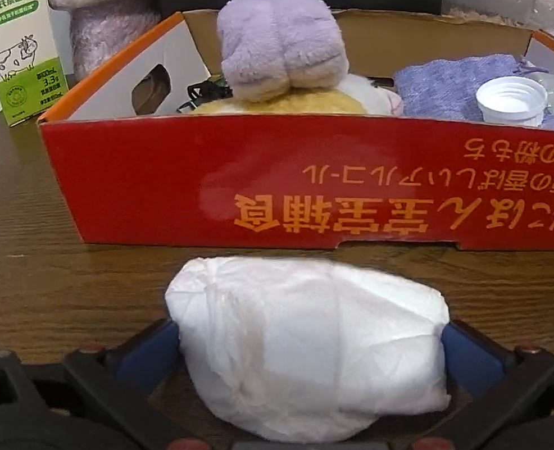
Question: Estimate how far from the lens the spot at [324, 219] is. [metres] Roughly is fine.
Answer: 0.18 metres

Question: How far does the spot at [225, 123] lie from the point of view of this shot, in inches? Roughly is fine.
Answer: 6 inches

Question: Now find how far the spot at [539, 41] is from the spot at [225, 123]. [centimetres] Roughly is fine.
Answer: 31 centimetres

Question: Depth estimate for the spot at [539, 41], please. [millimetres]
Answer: 294 millimetres

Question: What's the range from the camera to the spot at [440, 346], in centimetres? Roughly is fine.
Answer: 13 centimetres

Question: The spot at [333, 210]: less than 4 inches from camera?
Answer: no

